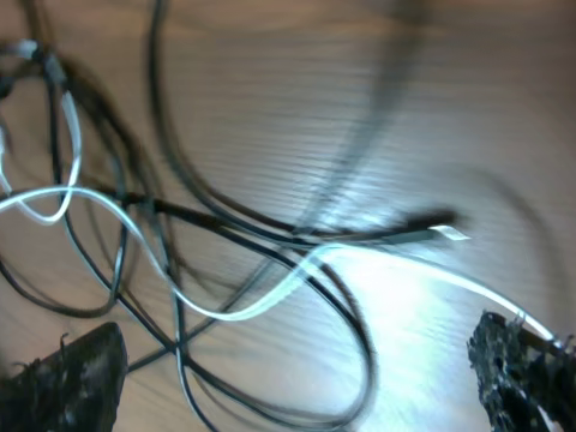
Input: Please compare the point at 181,226 and the point at 442,289 and say which is nearer to the camera. Return JSON.
Output: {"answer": "point at 442,289"}
Input: Is the distance from the camera to the point at 82,107 greater than the distance to the point at 79,376? Return JSON.
Output: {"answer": true}
Input: What's the distance from my viewpoint to the point at 173,52 (mm)? Return JSON.
Output: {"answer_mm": 182}
Input: What is the depth value of the point at 352,45 (mm)? Return JSON.
Output: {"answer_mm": 148}
Input: The point at 474,311 is how far from the camera (mm)? Return JSON.
Output: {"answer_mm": 169}
Input: What is the true 3D distance from the point at 79,376 to the point at 474,311 (mm)? Return JSON.
Output: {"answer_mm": 154}
